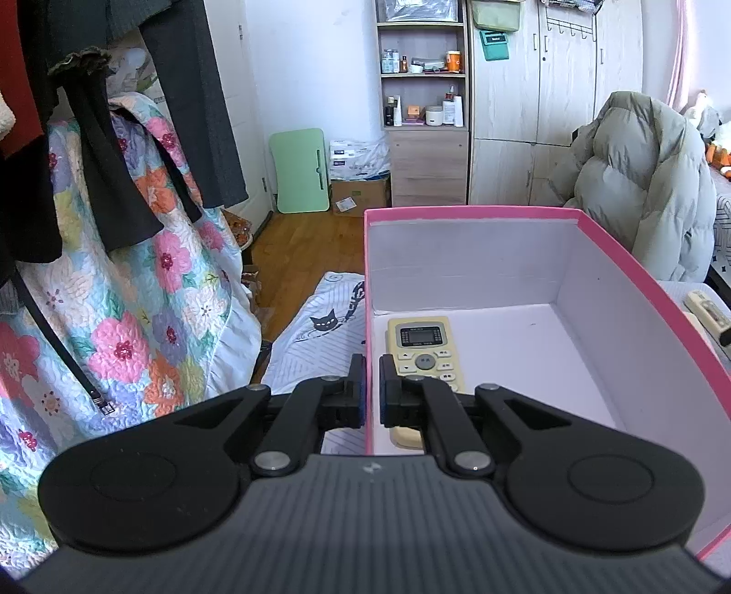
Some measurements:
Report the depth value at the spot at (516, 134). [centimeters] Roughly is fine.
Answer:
169 cm
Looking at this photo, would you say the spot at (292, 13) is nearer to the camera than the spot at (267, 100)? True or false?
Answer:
true
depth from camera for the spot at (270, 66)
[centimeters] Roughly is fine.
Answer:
186 cm
